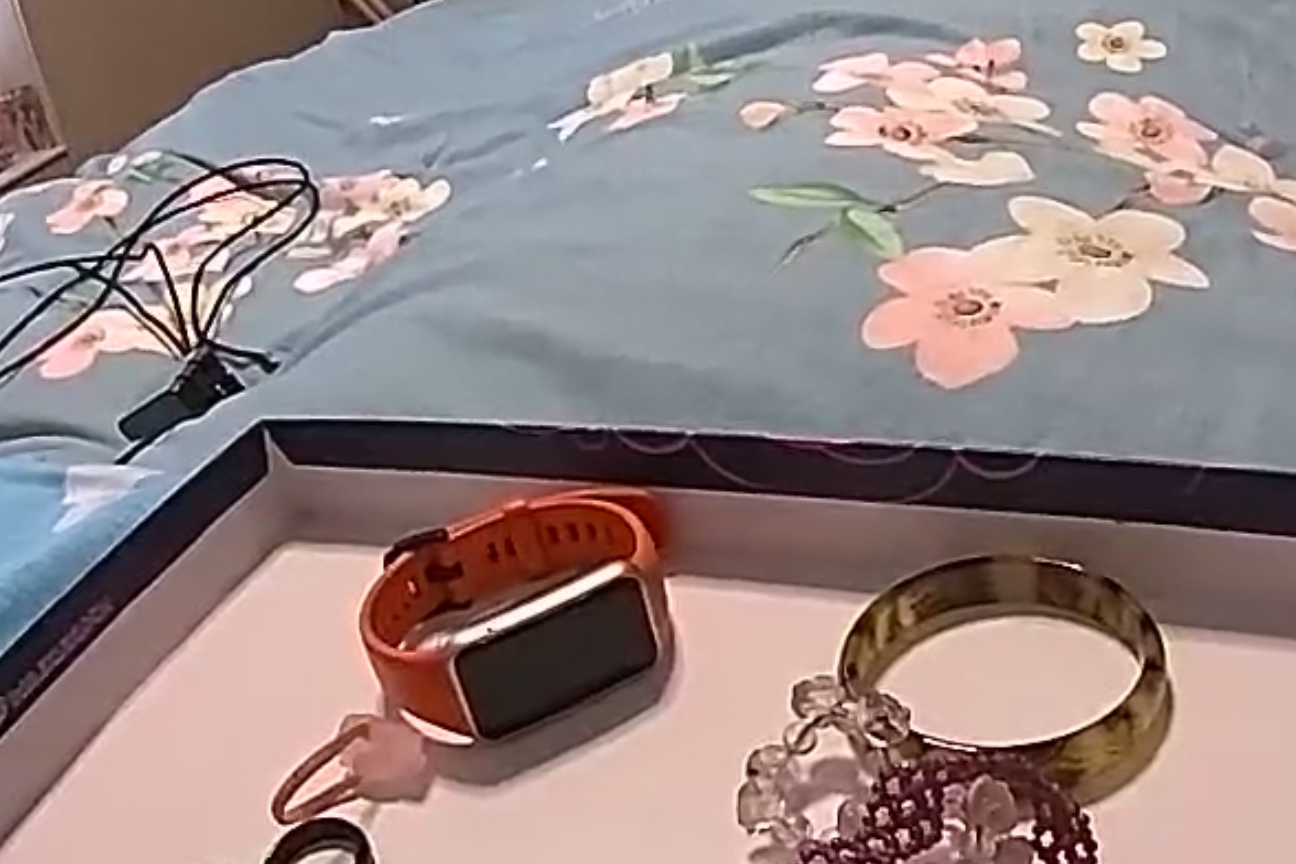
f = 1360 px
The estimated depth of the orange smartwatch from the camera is 26.0 cm.
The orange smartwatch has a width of 6.2 cm.
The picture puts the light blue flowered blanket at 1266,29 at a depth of 85.8 cm.
